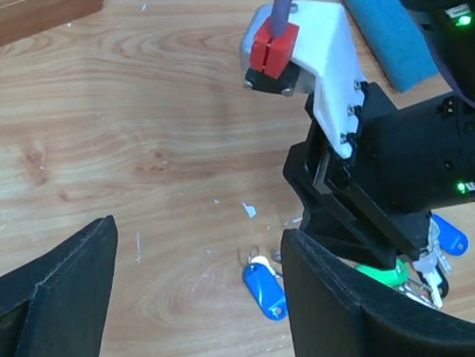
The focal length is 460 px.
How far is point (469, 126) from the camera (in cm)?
20.2
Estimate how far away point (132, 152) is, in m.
0.354
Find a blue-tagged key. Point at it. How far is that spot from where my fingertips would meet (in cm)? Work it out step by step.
Where the fingertips would meet: pixel (195, 236), depth: about 14.9 cm
Blue-tagged key: pixel (259, 277), depth: about 35.2 cm
Forward = object depth - fingertip depth = 35.2 - 14.9 = 20.3 cm
Right of the fingertips: about 4.8 cm
Down from the fingertips: about 5.7 cm
Distance = sqrt(forward^2 + right^2 + down^2) = sqrt(20.3^2 + 4.8^2 + 5.7^2) = 21.6 cm
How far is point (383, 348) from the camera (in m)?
0.065
